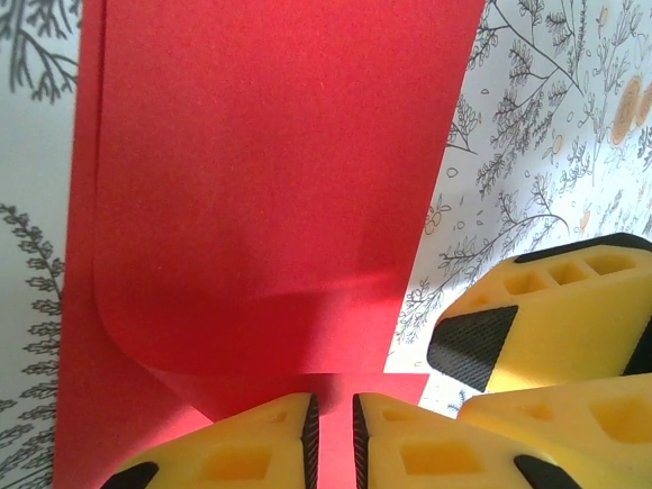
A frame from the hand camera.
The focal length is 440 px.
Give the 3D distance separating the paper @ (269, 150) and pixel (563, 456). 7.8 centimetres
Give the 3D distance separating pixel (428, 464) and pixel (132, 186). 6.7 centimetres
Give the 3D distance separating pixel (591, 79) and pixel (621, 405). 17.2 centimetres
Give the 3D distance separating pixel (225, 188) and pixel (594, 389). 8.2 centimetres
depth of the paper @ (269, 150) 8.9 centimetres
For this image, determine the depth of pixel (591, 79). 19.9 centimetres
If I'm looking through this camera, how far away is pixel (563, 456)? 7.4 centimetres
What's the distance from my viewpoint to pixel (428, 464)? 7.0 centimetres
